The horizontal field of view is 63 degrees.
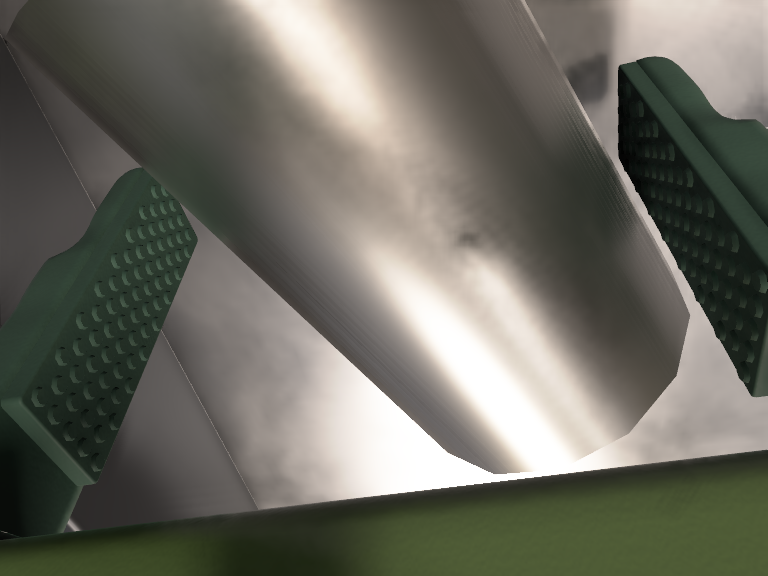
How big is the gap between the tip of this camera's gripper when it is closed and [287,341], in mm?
86

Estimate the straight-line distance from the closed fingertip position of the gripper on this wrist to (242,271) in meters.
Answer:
0.07

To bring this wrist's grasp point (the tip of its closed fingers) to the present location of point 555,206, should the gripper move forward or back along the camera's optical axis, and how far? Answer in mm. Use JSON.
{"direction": "back", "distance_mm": 41}

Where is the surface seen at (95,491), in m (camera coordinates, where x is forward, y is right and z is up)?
(0.161, -0.073, -0.052)

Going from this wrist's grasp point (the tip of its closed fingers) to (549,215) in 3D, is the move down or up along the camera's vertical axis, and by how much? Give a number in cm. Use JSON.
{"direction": "down", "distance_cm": 1.7}

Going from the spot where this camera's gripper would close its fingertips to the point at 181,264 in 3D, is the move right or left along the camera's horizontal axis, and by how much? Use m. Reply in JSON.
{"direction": "left", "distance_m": 0.047}

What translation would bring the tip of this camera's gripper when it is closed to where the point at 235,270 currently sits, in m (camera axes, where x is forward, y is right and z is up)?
(0.046, -0.045, -0.024)

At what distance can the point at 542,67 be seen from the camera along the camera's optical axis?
10.0 cm

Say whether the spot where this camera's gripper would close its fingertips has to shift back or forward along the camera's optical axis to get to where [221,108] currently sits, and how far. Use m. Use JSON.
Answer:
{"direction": "back", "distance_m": 0.061}

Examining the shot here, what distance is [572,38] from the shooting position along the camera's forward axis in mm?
143

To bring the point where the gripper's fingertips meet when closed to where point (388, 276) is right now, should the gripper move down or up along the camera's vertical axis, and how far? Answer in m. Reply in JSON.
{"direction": "down", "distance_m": 0.027}

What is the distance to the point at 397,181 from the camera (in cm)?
9.0

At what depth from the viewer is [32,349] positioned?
10.0 centimetres

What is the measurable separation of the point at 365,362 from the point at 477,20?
0.215 feet

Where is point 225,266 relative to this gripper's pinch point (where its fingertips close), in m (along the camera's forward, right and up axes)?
(0.045, -0.048, -0.023)

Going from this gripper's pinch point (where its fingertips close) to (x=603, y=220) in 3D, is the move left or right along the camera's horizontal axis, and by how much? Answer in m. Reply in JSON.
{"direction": "right", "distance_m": 0.038}

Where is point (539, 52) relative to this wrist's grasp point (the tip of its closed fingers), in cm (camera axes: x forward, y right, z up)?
(-4.3, 2.4, 0.8)

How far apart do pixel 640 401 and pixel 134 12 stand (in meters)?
0.11

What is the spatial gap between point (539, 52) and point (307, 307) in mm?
58

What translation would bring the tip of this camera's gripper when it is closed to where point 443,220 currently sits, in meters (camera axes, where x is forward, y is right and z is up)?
(-0.049, 0.008, -0.019)
